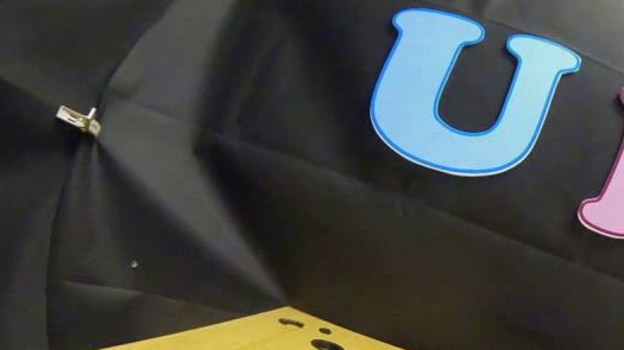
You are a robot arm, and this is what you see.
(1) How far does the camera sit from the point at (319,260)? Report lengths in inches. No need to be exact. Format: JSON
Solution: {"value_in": 28}
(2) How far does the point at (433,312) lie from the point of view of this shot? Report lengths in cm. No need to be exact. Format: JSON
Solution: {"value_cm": 62}
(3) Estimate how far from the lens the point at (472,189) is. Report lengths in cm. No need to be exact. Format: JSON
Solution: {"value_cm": 61}
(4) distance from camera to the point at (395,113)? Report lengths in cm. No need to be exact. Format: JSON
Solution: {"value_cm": 66}
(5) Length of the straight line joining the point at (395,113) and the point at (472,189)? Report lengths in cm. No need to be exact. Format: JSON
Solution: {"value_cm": 20}
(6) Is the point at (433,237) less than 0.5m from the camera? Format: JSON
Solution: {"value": false}
